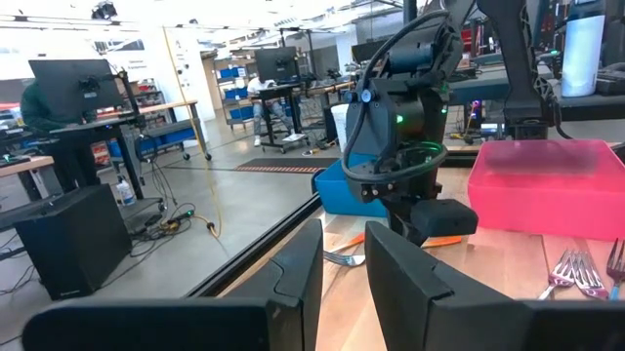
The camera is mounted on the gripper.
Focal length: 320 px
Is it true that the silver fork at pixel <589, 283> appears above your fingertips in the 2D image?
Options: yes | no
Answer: no
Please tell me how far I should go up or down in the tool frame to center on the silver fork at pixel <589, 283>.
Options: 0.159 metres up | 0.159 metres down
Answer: 0.159 metres down
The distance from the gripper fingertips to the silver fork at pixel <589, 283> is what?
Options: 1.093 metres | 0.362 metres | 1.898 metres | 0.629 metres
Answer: 0.362 metres
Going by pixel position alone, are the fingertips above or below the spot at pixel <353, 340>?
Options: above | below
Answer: above
